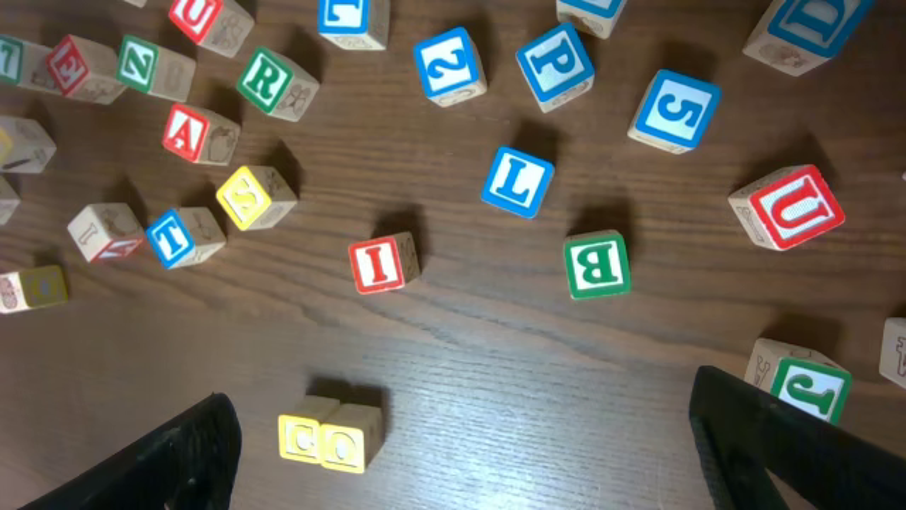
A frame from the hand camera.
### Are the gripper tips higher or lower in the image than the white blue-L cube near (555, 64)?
Lower.

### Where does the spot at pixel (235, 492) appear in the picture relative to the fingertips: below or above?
Below.

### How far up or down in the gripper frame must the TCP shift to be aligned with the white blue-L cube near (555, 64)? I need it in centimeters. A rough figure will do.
Up by 6 cm.

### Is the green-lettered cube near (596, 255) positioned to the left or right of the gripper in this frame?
Right.

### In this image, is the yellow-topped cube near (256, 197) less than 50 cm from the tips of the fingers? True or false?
True.

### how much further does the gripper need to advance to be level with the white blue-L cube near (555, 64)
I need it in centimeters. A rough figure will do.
17 cm.

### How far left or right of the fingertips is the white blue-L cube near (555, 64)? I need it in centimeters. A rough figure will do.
Right by 5 cm.

